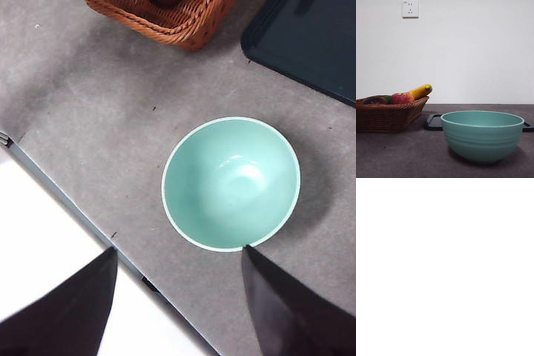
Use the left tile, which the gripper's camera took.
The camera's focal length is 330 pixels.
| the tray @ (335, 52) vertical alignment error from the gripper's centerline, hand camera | 0.067 m up. |
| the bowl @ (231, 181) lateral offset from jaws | 0.054 m to the right. |
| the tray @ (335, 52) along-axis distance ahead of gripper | 0.254 m. |
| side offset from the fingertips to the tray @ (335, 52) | 0.157 m to the right. |
